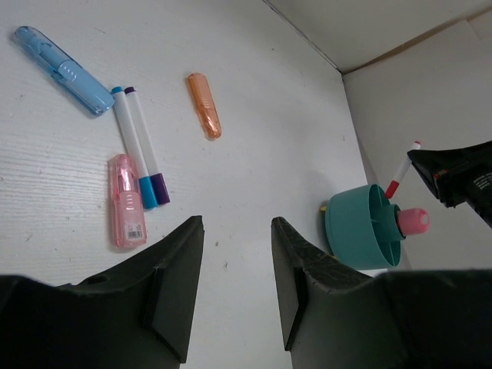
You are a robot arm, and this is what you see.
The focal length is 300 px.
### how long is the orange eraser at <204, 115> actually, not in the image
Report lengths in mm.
85 mm

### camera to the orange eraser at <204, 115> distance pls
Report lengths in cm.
37.5 cm

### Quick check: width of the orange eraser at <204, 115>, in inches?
1.0 in

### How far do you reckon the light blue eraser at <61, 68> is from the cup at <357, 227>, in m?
0.436 m

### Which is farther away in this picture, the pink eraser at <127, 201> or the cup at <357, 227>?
The cup

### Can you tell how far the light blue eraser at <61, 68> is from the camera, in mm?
248 mm

